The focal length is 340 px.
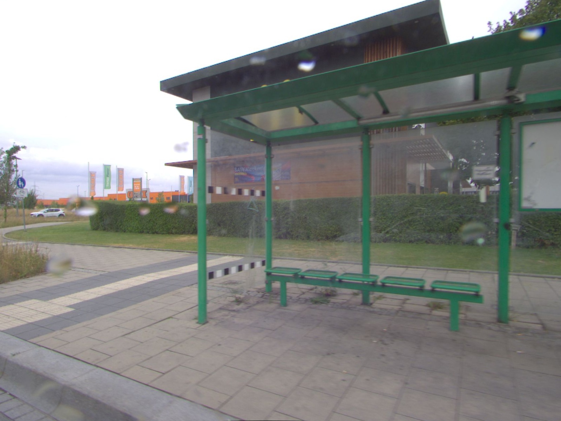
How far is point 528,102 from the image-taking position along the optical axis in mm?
3644

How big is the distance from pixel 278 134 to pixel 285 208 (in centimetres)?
744

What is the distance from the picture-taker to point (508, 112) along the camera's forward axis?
381 centimetres

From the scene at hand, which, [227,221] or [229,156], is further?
[229,156]

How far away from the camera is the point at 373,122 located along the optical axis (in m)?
4.20

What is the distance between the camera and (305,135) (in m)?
4.83

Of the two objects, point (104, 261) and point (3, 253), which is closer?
point (3, 253)

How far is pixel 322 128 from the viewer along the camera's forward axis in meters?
4.72

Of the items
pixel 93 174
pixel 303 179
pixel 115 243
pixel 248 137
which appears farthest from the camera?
pixel 93 174

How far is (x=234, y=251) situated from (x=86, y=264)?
148 inches

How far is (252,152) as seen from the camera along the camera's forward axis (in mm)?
20406

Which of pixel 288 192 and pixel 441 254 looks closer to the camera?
pixel 441 254

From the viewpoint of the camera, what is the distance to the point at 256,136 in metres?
4.86

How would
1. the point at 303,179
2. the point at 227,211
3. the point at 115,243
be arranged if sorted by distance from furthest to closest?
the point at 303,179, the point at 227,211, the point at 115,243

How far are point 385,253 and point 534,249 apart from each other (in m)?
3.71

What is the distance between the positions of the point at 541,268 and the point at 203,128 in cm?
655

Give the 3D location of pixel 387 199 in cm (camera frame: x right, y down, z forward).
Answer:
(321, -33, 1056)

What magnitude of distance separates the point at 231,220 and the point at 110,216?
28.2 ft

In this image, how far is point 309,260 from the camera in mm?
7907

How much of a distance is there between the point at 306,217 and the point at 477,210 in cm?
506

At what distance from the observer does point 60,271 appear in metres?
7.19

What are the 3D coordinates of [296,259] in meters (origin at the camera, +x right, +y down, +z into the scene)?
(0.37, 1.10, 8.07)

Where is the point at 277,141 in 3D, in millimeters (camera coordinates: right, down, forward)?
(-55, -1008, 5286)
